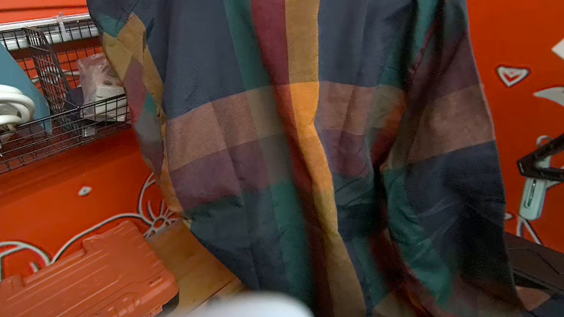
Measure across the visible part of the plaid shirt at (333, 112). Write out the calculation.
Real size ≈ 34.9 cm
Endpoints: (143, 155), (479, 80)
Size in pixels = √((479 − 143)² + (155 − 80)²) = 344 px
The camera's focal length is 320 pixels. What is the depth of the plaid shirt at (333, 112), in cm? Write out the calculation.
Distance = focal length × real size / size in pixels = 320 × 34.9 / 344 = 32.5 cm
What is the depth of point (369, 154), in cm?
38.9
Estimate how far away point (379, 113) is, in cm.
38.4
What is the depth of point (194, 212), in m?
0.380
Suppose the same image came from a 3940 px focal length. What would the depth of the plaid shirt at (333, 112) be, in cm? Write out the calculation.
Distance = focal length × real size / size in pixels = 3940 × 34.9 / 344 = 399.7 cm
